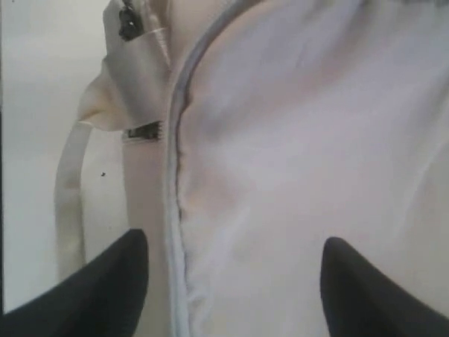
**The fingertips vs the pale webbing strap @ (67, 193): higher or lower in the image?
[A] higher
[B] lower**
B

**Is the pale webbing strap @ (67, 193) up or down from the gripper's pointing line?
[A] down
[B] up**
A

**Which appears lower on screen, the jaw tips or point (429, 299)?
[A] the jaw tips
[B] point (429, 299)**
B

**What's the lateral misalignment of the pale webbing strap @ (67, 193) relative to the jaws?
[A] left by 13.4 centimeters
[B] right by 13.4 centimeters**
A

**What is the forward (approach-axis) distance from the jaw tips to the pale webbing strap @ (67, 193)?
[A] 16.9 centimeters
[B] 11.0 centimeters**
A

